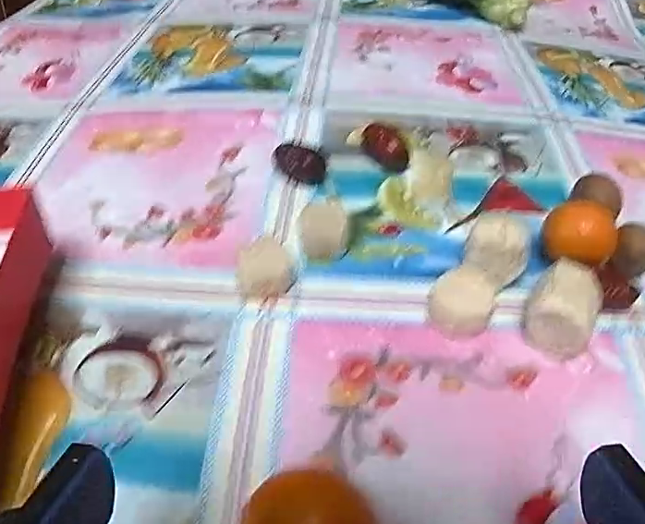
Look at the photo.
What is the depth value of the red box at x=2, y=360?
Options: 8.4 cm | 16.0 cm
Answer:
16.0 cm
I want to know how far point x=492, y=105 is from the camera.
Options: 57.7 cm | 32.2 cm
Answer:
32.2 cm
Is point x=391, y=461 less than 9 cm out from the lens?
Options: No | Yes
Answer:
No
